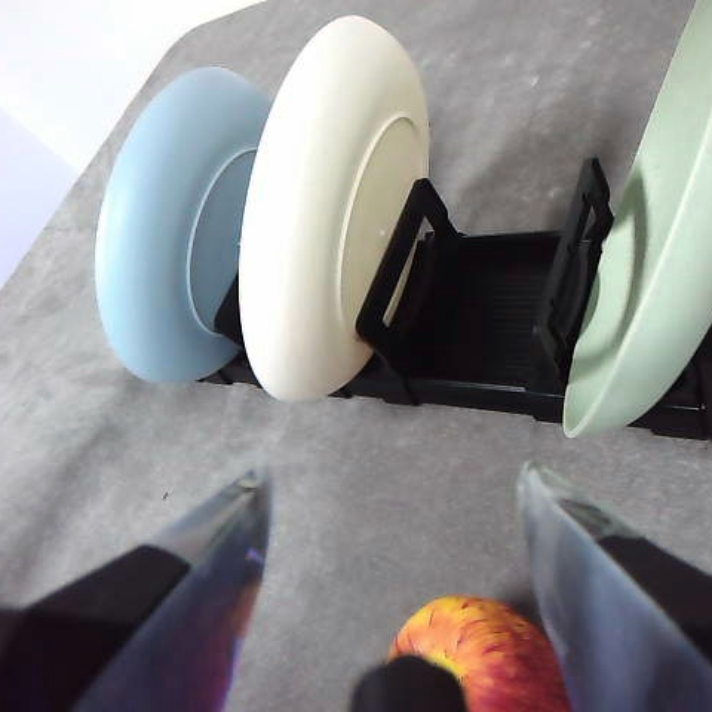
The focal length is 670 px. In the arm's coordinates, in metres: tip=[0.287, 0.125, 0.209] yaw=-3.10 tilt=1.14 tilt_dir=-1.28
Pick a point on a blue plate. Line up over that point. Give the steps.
Blue plate: at (174, 199)
Going straight down, the gripper lands at: (622, 706)
Error right in the image ≈ -0.156 m
Error up in the image ≈ 0.230 m
Image right, in the arm's axes = (cos(yaw), sin(yaw)) = (cos(-3.10), sin(-3.10)) = (-0.999, -0.042)
Image up, in the arm's axes = (-sin(yaw), cos(yaw)) = (0.042, -0.999)
Move = error right · image right + error up · image up = -0.156 · (-0.999, -0.042) + 0.230 · (0.042, -0.999) = (0.166, -0.223) m
Goal = tip + move = (0.287, 0.125) + (0.166, -0.223) = (0.453, -0.098) m
Length of the move = √(0.166² + (-0.223)²) = 0.278 m
Lined up already (within 0.02 m)? 0.278 ≥ 0.02, so no
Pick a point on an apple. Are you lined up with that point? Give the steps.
Apple: at (500, 656)
Going straight down, the gripper lands at: (622, 706)
Error right in the image ≈ -0.028 m
Error up in the image ≈ 0.006 m
Image right, in the arm's axes = (cos(yaw), sin(yaw)) = (cos(-3.10), sin(-3.10)) = (-0.999, -0.042)
Image up, in the arm's axes = (-sin(yaw), cos(yaw)) = (0.042, -0.999)
Move = error right · image right + error up · image up = -0.028 · (-0.999, -0.042) + 0.006 · (0.042, -0.999) = (0.028, -0.005) m
Goal = tip + move = (0.287, 0.125) + (0.028, -0.005) = (0.315, 0.120) m
Length of the move = √(0.028² + (-0.005)²) = 0.028 m
Lined up (within 0.02 m)? 0.028 ≥ 0.02, so no
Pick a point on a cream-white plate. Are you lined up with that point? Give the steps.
Cream-white plate: at (346, 137)
Going straight down, the gripper lands at: (622, 706)
Error right in the image ≈ -0.037 m
Error up in the image ≈ 0.186 m
Image right, in the arm's axes = (cos(yaw), sin(yaw)) = (cos(-3.10), sin(-3.10)) = (-0.999, -0.042)
Image up, in the arm's axes = (-sin(yaw), cos(yaw)) = (0.042, -0.999)
Move = error right · image right + error up · image up = -0.037 · (-0.999, -0.042) + 0.186 · (0.042, -0.999) = (0.045, -0.184) m
Goal = tip + move = (0.287, 0.125) + (0.045, -0.184) = (0.332, -0.059) m
Length of the move = √(0.045² + (-0.184)²) = 0.189 m
Lined up (within 0.02 m)? 0.189 ≥ 0.02, so no
